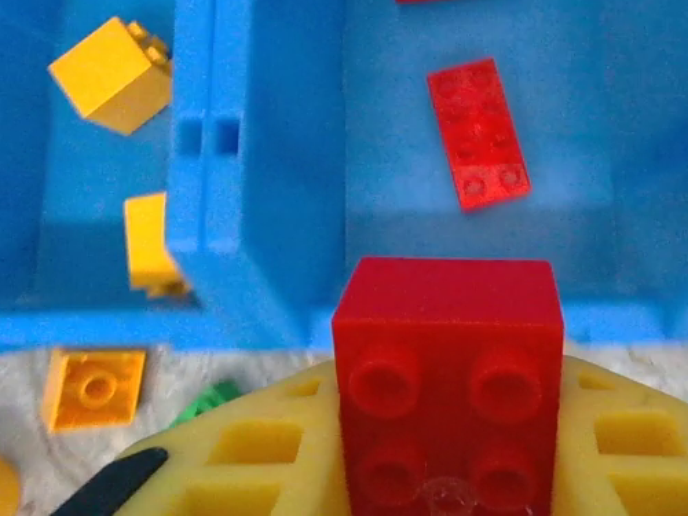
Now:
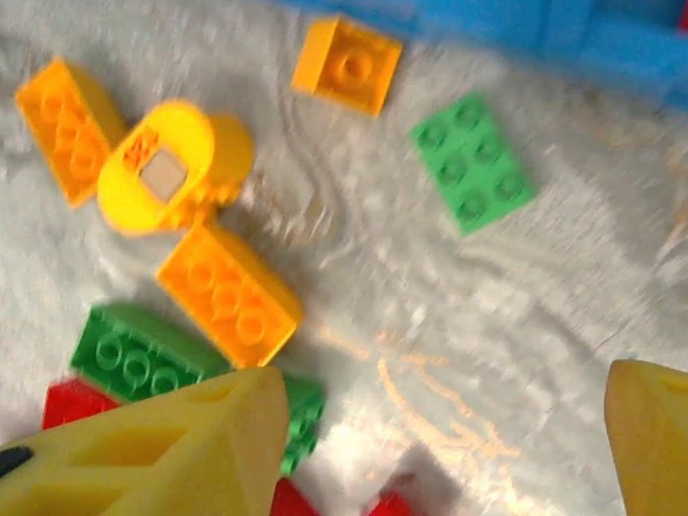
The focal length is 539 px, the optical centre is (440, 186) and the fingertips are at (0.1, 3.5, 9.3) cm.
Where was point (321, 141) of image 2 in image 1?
[87, 454]
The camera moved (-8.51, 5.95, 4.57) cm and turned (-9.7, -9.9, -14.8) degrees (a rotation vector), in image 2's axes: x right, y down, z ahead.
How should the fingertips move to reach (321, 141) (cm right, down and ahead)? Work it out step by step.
In image 1: (87, 454)
Lens distortion: small
With the camera's turn undone = (87, 454) rotated by (9.7, 9.9, 14.8) degrees = (184, 258)
Disparity in x = 184 - 321 = -137 px
Pixels from centre = 184 - 440 = -256 px
Depth = (focal length * move right - pixels from centre * move ahead) / disparity = (539 * (-8.51) - (-256) * 4.57) / (-137) = (-4586.89 - (-1169.92)) / (-137) = -3416.97 / (-137) = 24.9 cm
Right of the camera = (x - centre x) * depth / focal length = (321 - 440) * 24.9 / 539 = -5.5 cm
Down from the camera = (y - centre y) * depth / focal length = (141 - 186) * 24.9 / 539 = -2.1 cm
Offset = (right, down, depth) - fingertips = (-5.5, -2.1, 24.9) - (0.1, 3.5, 9.3) = (-5.6, -5.6, 15.6) cm
Would the fingertips close on that exact spot? no
